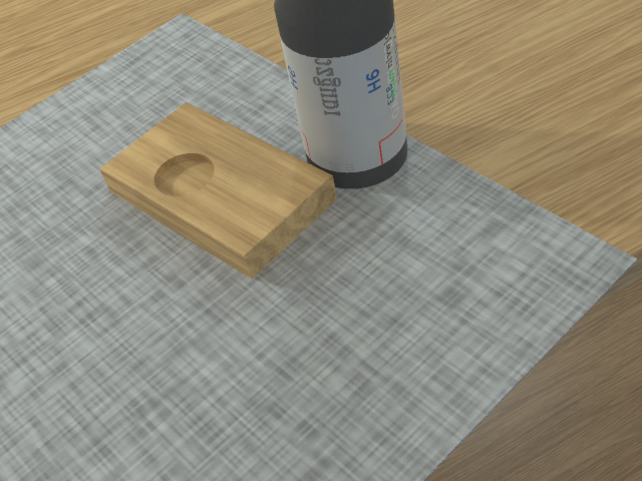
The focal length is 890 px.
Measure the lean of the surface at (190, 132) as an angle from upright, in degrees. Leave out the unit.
90
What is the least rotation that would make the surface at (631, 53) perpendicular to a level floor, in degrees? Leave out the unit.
90
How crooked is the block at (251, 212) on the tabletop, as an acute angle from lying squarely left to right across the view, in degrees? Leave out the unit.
41
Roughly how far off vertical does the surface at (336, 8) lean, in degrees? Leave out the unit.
31
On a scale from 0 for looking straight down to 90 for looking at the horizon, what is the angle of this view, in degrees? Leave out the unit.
43
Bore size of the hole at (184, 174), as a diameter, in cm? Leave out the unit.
4.0
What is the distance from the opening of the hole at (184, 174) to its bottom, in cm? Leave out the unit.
0.7
